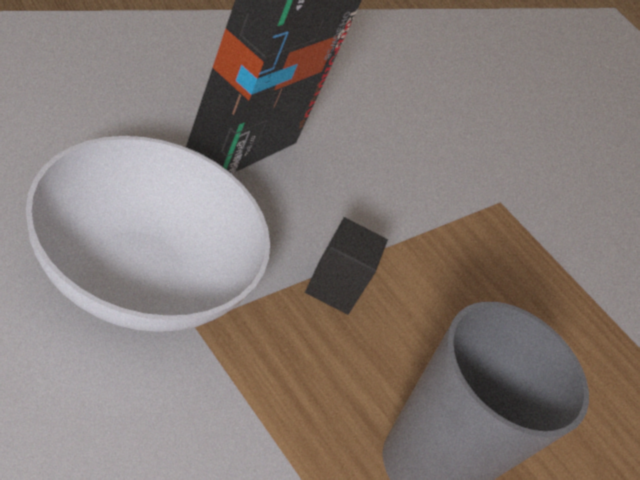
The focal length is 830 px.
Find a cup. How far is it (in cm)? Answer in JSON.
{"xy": [505, 380], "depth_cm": 47.8}
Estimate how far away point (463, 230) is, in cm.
66.2
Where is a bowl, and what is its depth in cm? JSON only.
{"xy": [146, 233], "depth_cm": 53.5}
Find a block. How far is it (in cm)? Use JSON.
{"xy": [346, 266], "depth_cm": 52.8}
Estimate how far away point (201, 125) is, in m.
0.58
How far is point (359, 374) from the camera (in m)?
0.53
